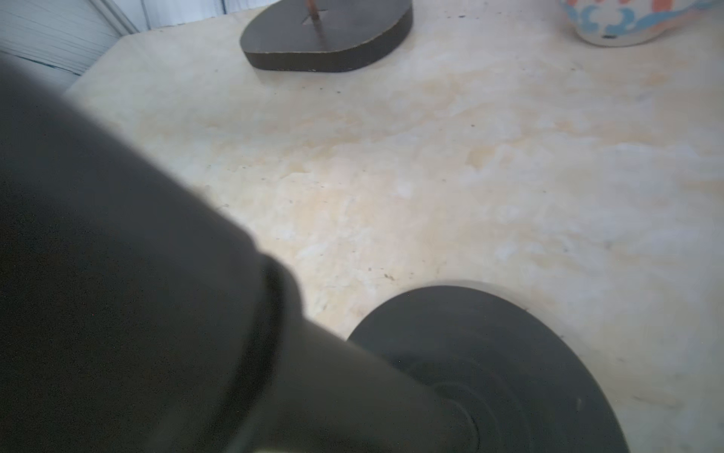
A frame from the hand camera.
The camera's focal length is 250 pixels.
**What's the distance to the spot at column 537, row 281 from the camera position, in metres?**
Roughly 0.123m from the viewpoint.

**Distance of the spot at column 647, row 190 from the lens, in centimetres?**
12.8cm, roughly.

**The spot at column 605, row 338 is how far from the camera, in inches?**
Around 4.2in.

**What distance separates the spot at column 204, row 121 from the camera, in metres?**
It's roughly 0.287m from the lens.

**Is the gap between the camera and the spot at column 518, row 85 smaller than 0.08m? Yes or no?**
no

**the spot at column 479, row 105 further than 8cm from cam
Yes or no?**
yes

